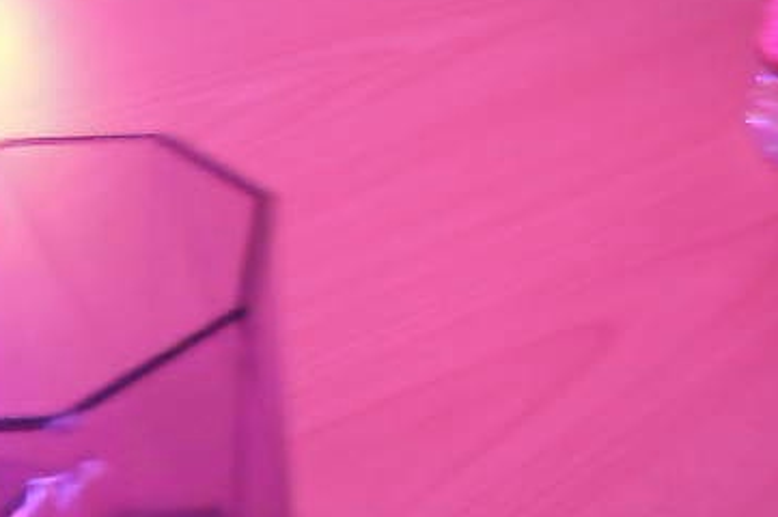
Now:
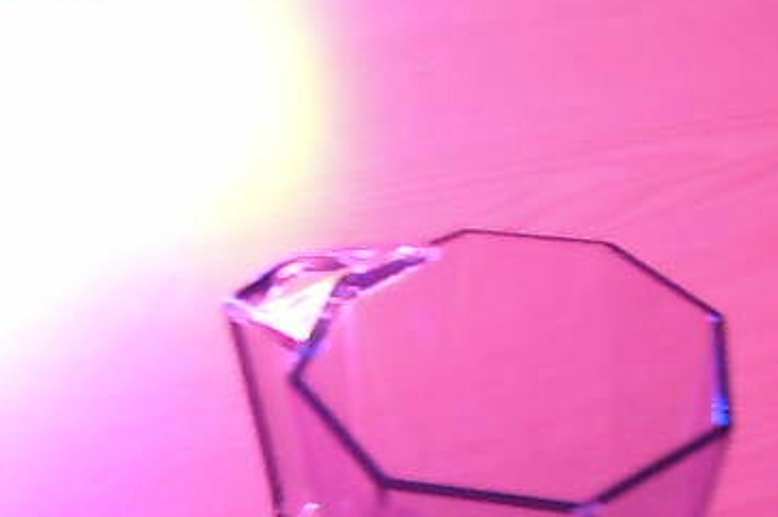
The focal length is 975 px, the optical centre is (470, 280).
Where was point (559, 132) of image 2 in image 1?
[238, 40]
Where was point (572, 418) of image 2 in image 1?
[169, 330]
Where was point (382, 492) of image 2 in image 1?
out of view
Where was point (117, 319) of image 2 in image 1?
out of view
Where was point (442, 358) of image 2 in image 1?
[8, 287]
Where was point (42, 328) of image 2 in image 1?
out of view
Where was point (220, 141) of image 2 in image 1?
out of view
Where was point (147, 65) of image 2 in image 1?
out of view
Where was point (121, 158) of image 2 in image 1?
out of view
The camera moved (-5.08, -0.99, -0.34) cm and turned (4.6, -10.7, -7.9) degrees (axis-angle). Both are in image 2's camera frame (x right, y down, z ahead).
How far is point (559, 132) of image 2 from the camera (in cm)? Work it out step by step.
Match in image 1: (238, 40)
Lens distortion: small
Corrected for the turn = (238, 40) rotated by (-4.6, 10.7, 7.9) degrees = (454, 110)
Shift in x = 454 - 559 = -105 px
Pixels from centre = 454 - 470 = -16 px
Depth = (focal length * move right - pixels from centre * move ahead) / shift = (975 * (-5.08) - (-16) * (-0.34)) / (-105) = (-4953 - 5.44) / (-105) = -4958.44 / (-105) = 47.2 cm
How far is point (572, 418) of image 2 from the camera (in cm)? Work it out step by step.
Match in image 1: (169, 330)
Lens distortion: small
Corrected for the turn = (169, 330) rotated by (-4.6, 10.7, 7.9) degrees = (349, 377)
Shift in x = 349 - 572 = -223 px
Pixels from centre = 349 - 470 = -121 px
Depth = (focal length * move right - pixels from centre * move ahead) / shift = (975 * (-5.08) - (-121) * (-0.34)) / (-223) = (-4953 - 41.14) / (-223) = -4994.14 / (-223) = 22.4 cm
